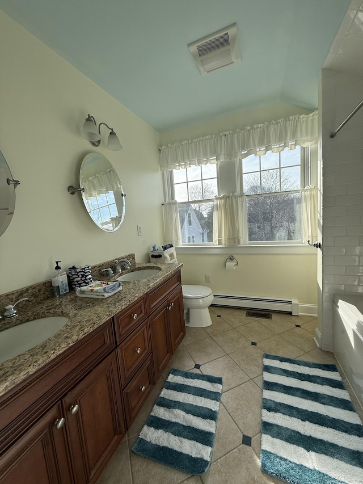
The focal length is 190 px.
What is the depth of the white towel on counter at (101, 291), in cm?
118.9
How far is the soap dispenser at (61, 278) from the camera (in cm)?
126.6
